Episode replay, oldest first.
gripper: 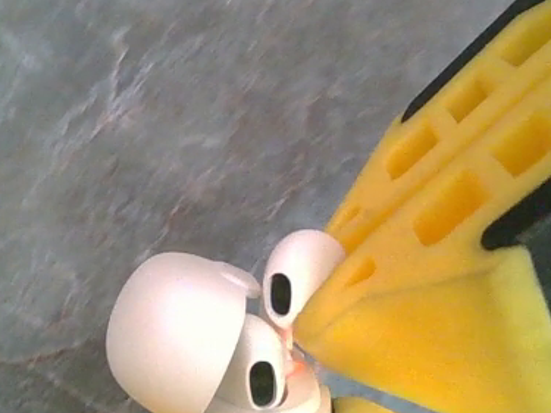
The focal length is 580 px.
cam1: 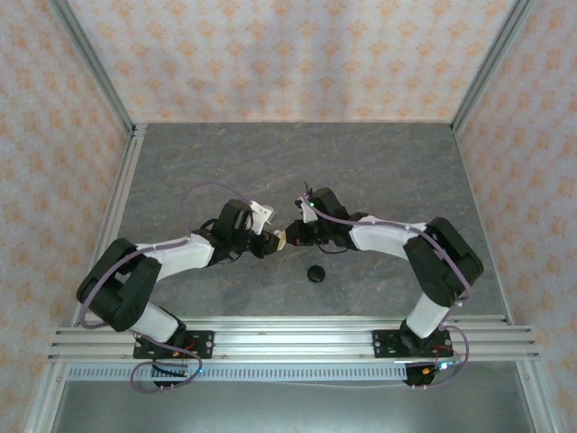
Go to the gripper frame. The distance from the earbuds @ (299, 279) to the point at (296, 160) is 3.7 in.
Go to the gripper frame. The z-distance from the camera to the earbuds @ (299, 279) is 3.3 in.
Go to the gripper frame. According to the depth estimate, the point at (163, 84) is 6.4 in from the camera.
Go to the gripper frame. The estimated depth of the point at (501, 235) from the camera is 2.5 in.
